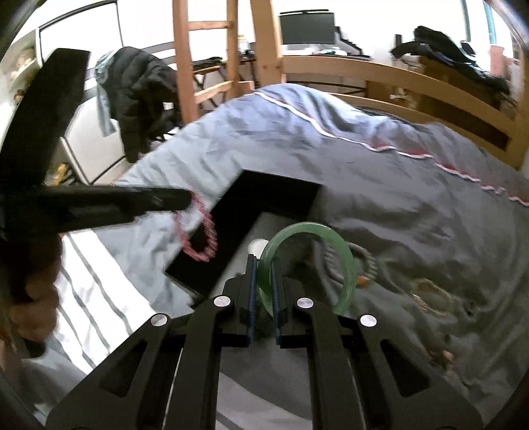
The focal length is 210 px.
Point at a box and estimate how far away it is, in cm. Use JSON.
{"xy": [264, 198], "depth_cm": 28.8}
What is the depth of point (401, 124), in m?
0.419
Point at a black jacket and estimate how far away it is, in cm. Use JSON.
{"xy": [139, 96], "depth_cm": 91.0}
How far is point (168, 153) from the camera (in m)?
0.376
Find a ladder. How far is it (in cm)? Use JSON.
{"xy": [185, 63], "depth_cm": 45.7}
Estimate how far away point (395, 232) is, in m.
0.238
